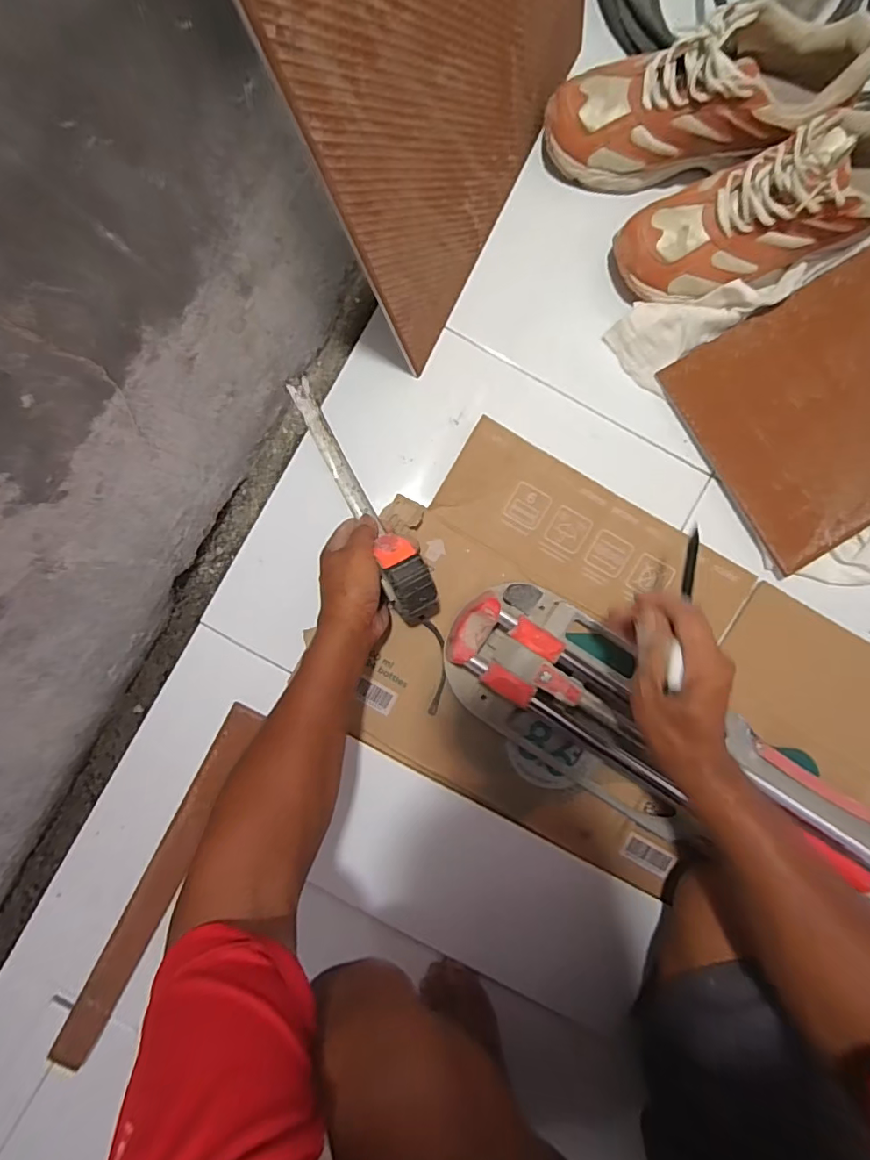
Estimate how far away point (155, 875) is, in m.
0.524
